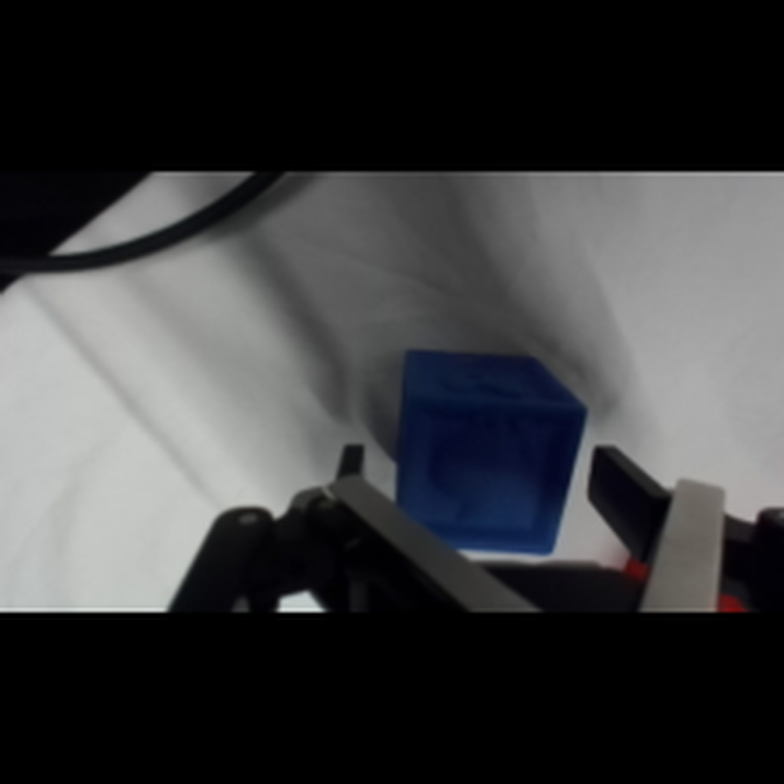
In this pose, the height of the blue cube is 49 mm.
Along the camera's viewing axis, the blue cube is 135 mm out.
